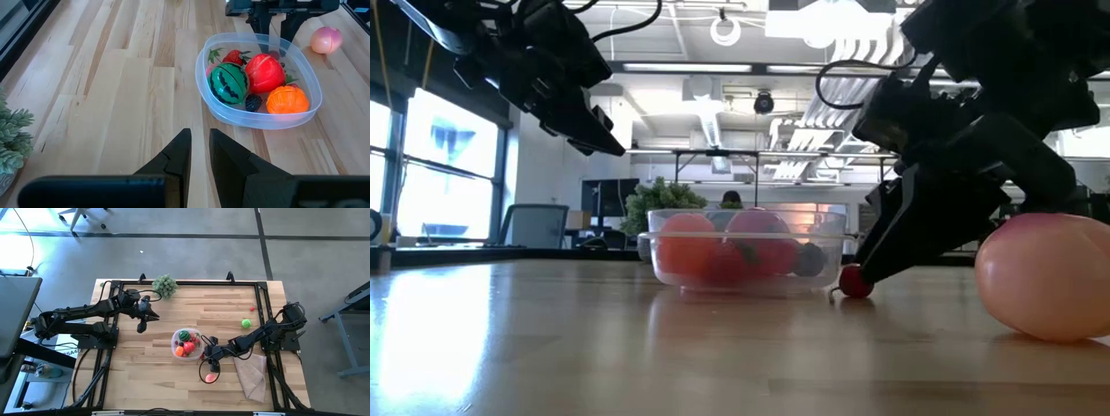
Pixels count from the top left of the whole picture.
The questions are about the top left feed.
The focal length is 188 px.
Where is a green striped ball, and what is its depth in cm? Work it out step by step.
Location: (227, 83)
Endpoints: (227, 62), (228, 105)
Apparent span = √((228 − 227)² + (105 − 62)²) = 43 px
Physical span ≈ 5.7 cm
Distance from the camera = focal length × physical span / apparent span = 188 × 5.7 / 43 = 24.9 cm
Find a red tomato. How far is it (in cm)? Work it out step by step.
Location: (264, 73)
Endpoints: (260, 53), (269, 91)
Apparent span = √((269 − 260)² + (91 − 53)²) = 39 px
Physical span ≈ 5.4 cm
Distance from the camera = focal length × physical span / apparent span = 188 × 5.4 / 39 = 26.0 cm
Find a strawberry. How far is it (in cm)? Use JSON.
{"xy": [232, 56], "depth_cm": 30.2}
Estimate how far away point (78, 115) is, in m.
0.27
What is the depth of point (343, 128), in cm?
28.2
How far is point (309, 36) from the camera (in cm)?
40.7
